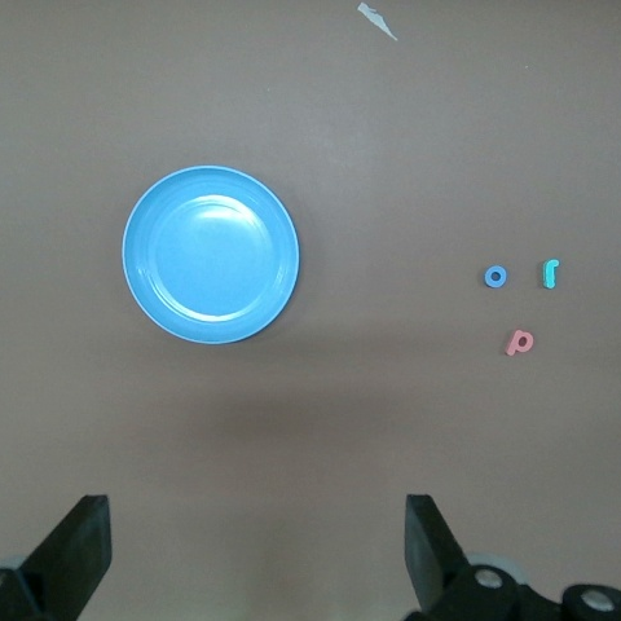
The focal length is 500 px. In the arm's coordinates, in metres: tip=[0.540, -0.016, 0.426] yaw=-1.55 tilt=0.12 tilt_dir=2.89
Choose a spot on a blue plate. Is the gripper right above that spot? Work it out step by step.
Blue plate: pixel (211, 245)
Going straight down, the gripper lands at: (294, 294)
Error right in the image ≈ -0.094 m
Error up in the image ≈ 0.059 m
Image right, in the arm's axes = (cos(yaw), sin(yaw)) = (cos(-1.55), sin(-1.55)) = (0.021, -1.000)
Image up, in the arm's axes = (-sin(yaw), cos(yaw)) = (1.000, 0.021)
Move = error right × image right + error up × image up = -0.094 × (0.021, -1.000) + 0.059 × (1.000, 0.021) = (0.057, 0.095) m
Goal = tip + move = (0.540, -0.016) + (0.057, 0.095) = (0.597, 0.079) m
Length of the move = √(0.057² + 0.095²) = 0.111 m
Lined up (within 0.02 m)? 0.111 ≥ 0.02, so no
